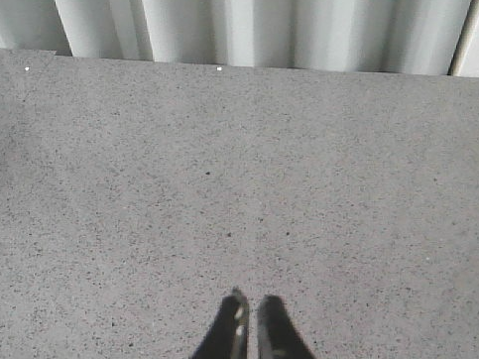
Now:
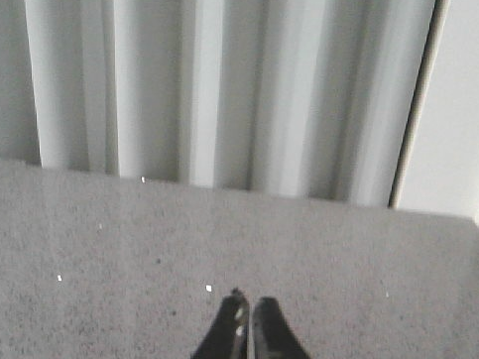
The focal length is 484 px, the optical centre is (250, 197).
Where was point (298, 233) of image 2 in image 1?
[347, 122]
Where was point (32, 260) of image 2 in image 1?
[88, 181]
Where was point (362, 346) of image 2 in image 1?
[412, 260]
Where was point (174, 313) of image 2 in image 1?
[229, 235]
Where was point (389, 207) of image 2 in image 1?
[449, 74]
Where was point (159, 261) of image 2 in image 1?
[208, 173]
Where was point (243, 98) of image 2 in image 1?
out of view
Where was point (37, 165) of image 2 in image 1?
[68, 55]
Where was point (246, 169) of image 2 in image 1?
[288, 40]
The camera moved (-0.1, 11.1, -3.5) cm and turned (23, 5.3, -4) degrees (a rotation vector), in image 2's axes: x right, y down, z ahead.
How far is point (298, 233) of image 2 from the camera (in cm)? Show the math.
In image 1: (347, 122)
Lens distortion: small
Without the rotation = (347, 122) rotated by (-23, -5.3, 4) degrees = (300, 325)
Shift in y = 325 − 233 = 92 px
Pixels from centre = 325 − 197 = 128 px
Depth = (focal length × move down − pixels from centre × move ahead) ÷ shift = (484 × 11.1 − 128 × (-3.5)) ÷ 92 = (5372.4 − (-448)) ÷ 92 = 5820.4 ÷ 92 = 63.3 cm
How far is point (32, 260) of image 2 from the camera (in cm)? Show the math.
In image 1: (88, 181)
Lens distortion: small
Without the rotation = (88, 181) rotated by (-23, -5.3, 4) degrees = (17, 372)
Shift in y = 372 − 260 = 112 px
Pixels from centre = 372 − 197 = 175 px
Depth = (focal length × move down − pixels from centre × move ahead) ÷ shift = (484 × 11.1 − 175 × (-3.5)) ÷ 112 = (5372.4 − (-612.5)) ÷ 112 = 5984.9 ÷ 112 = 53.4 cm
